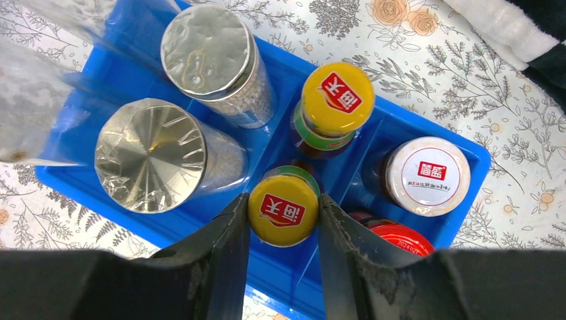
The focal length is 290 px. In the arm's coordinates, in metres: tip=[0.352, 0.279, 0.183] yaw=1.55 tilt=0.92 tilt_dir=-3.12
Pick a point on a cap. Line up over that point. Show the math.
Cap: pixel (284, 201)
Going straight down, the gripper lands at: (284, 198)
Error right in the picture ≈ 0.001 m
Error up in the picture ≈ 0.001 m
Picture right, in the arm's axes = (cos(yaw), sin(yaw)) = (cos(1.55), sin(1.55)) = (0.021, 1.000)
Picture up, in the arm's axes = (-sin(yaw), cos(yaw)) = (-1.000, 0.021)
Move = error right * picture right + error up * picture up = 0.001 * (0.021, 1.000) + 0.001 * (-1.000, 0.021) = (-0.001, 0.001) m
Goal = tip + move = (0.352, 0.279) + (-0.001, 0.001) = (0.351, 0.280) m
Length of the move = sqrt((-0.001)^2 + 0.001^2) = 0.001 m
Lined up already (within 0.02 m)? 0.001 < 0.02, so yes
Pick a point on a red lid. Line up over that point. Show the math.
Red lid: pixel (400, 235)
Going straight down, the gripper lands at: (284, 198)
Error right in the picture ≈ 0.071 m
Error up in the picture ≈ -0.026 m
Picture right, in the arm's axes = (cos(yaw), sin(yaw)) = (cos(1.55), sin(1.55)) = (0.021, 1.000)
Picture up, in the arm's axes = (-sin(yaw), cos(yaw)) = (-1.000, 0.021)
Move = error right * picture right + error up * picture up = 0.071 * (0.021, 1.000) + (-0.026) * (-1.000, 0.021) = (0.027, 0.070) m
Goal = tip + move = (0.352, 0.279) + (0.027, 0.070) = (0.379, 0.349) m
Length of the move = sqrt(0.027^2 + 0.070^2) = 0.075 m
Lined up already (within 0.02 m)? 0.075 >= 0.02, so no
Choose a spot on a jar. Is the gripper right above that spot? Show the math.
Jar: pixel (211, 58)
Going straight down, the gripper lands at: (284, 198)
Error right in the picture ≈ -0.045 m
Error up in the picture ≈ 0.083 m
Picture right, in the arm's axes = (cos(yaw), sin(yaw)) = (cos(1.55), sin(1.55)) = (0.021, 1.000)
Picture up, in the arm's axes = (-sin(yaw), cos(yaw)) = (-1.000, 0.021)
Move = error right * picture right + error up * picture up = -0.045 * (0.021, 1.000) + 0.083 * (-1.000, 0.021) = (-0.084, -0.043) m
Goal = tip + move = (0.352, 0.279) + (-0.084, -0.043) = (0.268, 0.236) m
Length of the move = sqrt((-0.084)^2 + (-0.043)^2) = 0.094 m
Lined up (within 0.02 m)? 0.094 >= 0.02, so no
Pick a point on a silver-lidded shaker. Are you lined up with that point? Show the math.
Silver-lidded shaker: pixel (167, 159)
Going straight down, the gripper lands at: (284, 198)
Error right in the picture ≈ -0.069 m
Error up in the picture ≈ 0.023 m
Picture right, in the arm's axes = (cos(yaw), sin(yaw)) = (cos(1.55), sin(1.55)) = (0.021, 1.000)
Picture up, in the arm's axes = (-sin(yaw), cos(yaw)) = (-1.000, 0.021)
Move = error right * picture right + error up * picture up = -0.069 * (0.021, 1.000) + 0.023 * (-1.000, 0.021) = (-0.024, -0.069) m
Goal = tip + move = (0.352, 0.279) + (-0.024, -0.069) = (0.328, 0.210) m
Length of the move = sqrt((-0.024)^2 + (-0.069)^2) = 0.073 m
Lined up (within 0.02 m)? 0.073 >= 0.02, so no
